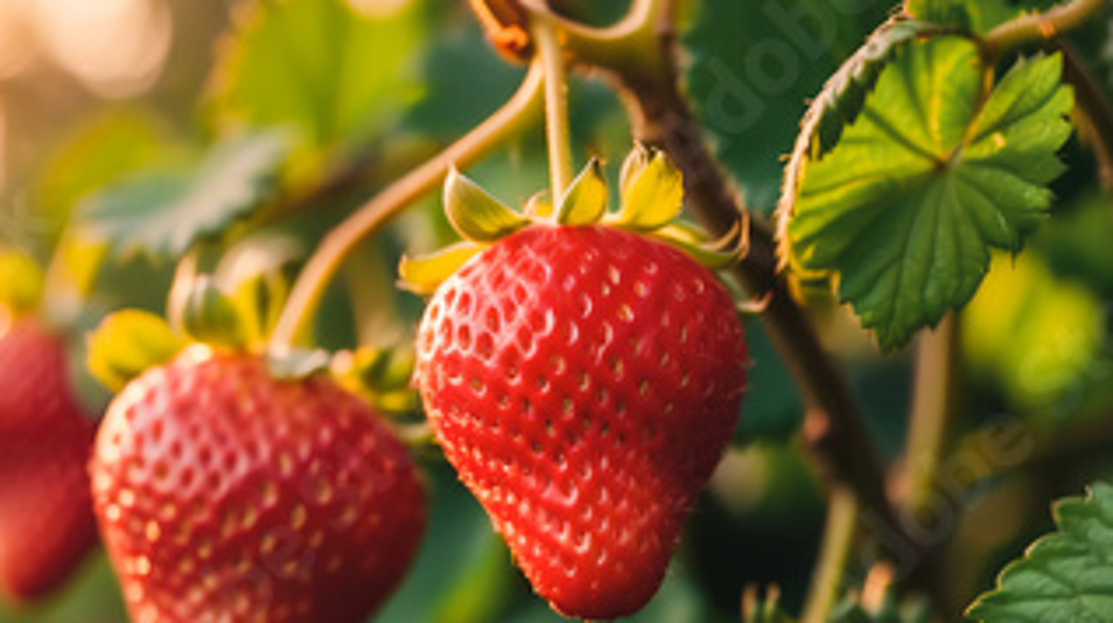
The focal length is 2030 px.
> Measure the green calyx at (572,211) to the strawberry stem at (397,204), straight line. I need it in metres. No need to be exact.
Around 0.03 metres.
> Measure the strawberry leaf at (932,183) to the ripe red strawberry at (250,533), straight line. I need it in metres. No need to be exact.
Around 0.09 metres.
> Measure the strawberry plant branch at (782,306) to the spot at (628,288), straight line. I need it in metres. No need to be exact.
Around 0.02 metres.
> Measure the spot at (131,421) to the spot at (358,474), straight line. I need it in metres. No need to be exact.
Around 0.03 metres.
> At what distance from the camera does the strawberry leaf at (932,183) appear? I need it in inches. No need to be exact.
About 7 inches from the camera.
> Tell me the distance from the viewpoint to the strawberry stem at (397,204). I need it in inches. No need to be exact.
The depth is 9 inches.
